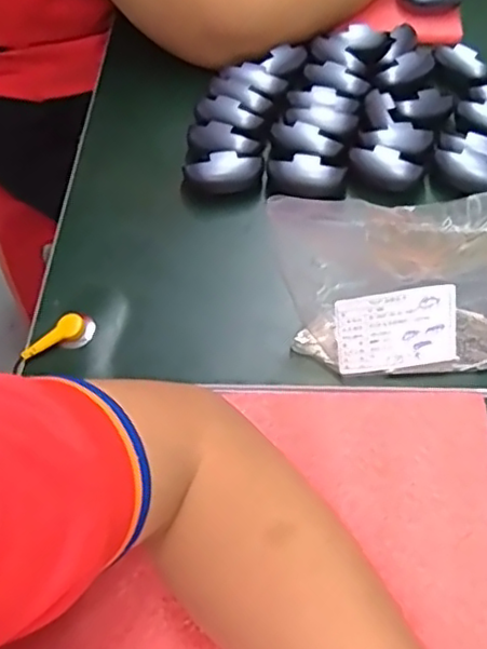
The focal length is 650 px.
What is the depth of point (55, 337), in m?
0.398
